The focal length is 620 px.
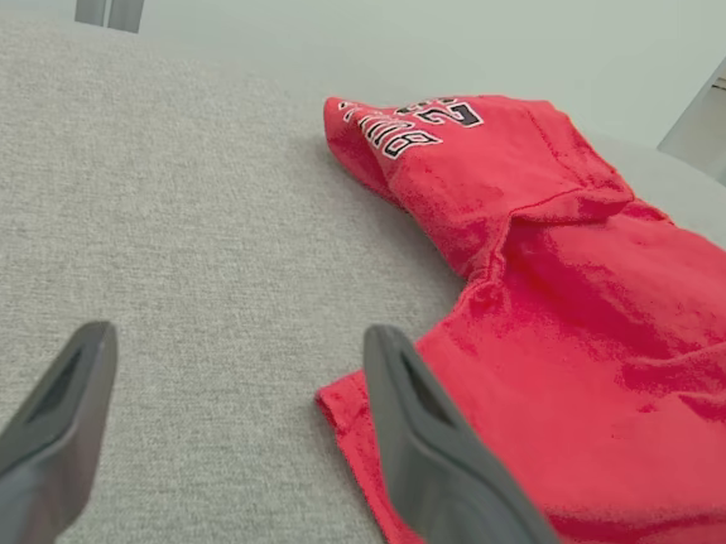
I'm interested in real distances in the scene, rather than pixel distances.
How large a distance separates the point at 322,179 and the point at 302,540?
19.4cm

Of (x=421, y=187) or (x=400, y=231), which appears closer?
(x=421, y=187)

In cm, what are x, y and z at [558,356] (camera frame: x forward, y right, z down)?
(28.3, 8.1, 3.6)

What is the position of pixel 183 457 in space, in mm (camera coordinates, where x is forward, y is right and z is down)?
(172, -52, 55)

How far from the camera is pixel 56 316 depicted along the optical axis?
0.185m

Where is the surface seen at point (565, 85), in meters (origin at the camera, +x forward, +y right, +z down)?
(1.075, 0.307, -0.292)

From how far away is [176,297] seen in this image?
8.45 inches

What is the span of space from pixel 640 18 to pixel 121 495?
43.51 inches

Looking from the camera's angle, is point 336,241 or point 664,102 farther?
point 664,102

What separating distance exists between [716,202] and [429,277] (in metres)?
0.416

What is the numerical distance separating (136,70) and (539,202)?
0.231 metres

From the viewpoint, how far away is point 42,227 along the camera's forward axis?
21.1 cm

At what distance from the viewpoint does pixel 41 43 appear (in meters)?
0.334

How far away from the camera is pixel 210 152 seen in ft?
0.985

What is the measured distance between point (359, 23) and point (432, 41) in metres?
0.119

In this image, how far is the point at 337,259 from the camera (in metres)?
0.274

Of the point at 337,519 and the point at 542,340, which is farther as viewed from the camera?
the point at 542,340

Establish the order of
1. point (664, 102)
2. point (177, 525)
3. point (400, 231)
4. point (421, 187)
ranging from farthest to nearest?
point (664, 102) > point (400, 231) > point (421, 187) > point (177, 525)

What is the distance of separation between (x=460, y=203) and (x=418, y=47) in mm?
703

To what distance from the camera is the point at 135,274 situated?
0.214 metres

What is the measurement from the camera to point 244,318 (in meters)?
0.222

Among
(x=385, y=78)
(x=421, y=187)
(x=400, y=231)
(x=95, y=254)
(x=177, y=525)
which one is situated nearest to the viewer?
(x=177, y=525)

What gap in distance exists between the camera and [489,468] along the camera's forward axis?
0.260ft
